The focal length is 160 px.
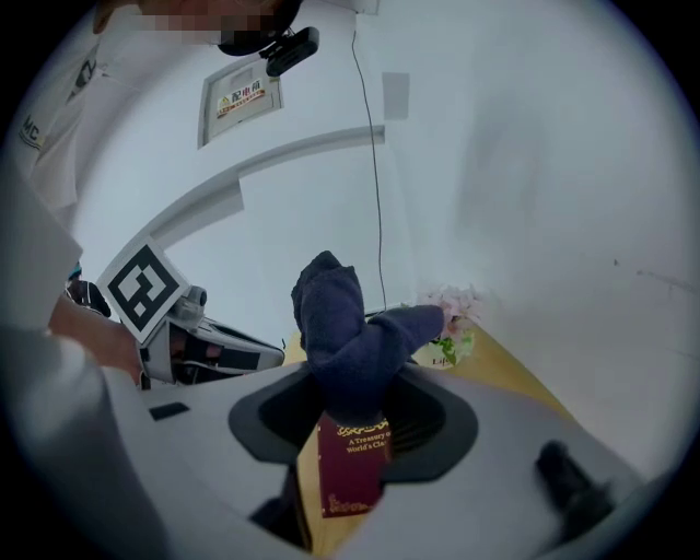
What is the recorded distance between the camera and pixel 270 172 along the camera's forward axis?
0.60 meters

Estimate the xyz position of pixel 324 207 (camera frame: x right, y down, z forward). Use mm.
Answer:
(-113, -301, 648)

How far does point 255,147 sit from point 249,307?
0.79 metres

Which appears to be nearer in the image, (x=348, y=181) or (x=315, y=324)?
(x=315, y=324)

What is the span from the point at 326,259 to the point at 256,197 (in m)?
0.73

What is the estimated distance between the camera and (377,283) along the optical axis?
733mm

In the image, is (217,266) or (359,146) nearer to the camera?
(359,146)

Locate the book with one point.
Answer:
(353, 465)

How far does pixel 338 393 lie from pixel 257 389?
1.65 inches

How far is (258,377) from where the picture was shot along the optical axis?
70 mm

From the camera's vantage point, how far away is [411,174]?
583mm

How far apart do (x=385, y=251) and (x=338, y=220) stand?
0.24 meters

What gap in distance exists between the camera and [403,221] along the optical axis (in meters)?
0.66

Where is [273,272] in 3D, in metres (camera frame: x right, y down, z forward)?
(-0.355, -0.032, 0.717)

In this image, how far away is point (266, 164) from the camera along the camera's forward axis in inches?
23.02

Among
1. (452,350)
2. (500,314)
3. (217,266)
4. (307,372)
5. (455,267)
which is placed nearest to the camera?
(307,372)

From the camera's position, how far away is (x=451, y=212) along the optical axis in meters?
0.45

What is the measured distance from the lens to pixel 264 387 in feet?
0.20

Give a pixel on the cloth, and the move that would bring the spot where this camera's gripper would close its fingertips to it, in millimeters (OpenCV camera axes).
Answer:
[345, 334], offset (3, -22, -15)
